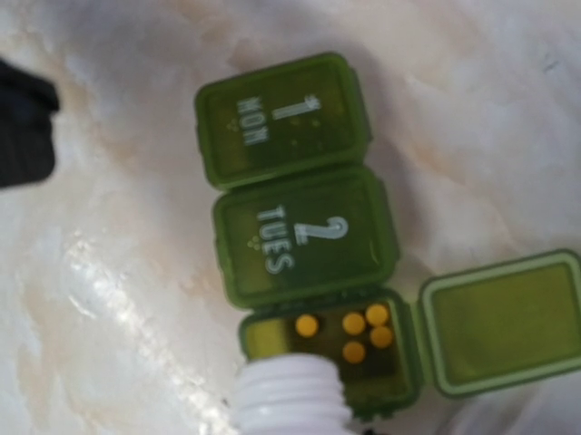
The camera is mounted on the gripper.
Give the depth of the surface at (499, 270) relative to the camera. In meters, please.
The surface at (499, 270) has a depth from the camera of 0.102 meters.
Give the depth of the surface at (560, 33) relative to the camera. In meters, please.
The surface at (560, 33) has a depth from the camera of 0.124 meters.
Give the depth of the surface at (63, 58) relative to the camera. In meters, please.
The surface at (63, 58) has a depth from the camera of 0.154 meters.
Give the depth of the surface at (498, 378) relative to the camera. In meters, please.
The surface at (498, 378) has a depth from the camera of 0.098 meters.
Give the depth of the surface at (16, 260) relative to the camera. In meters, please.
The surface at (16, 260) has a depth from the camera of 0.146 meters.
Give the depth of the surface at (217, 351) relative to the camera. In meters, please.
The surface at (217, 351) has a depth from the camera of 0.130 meters.
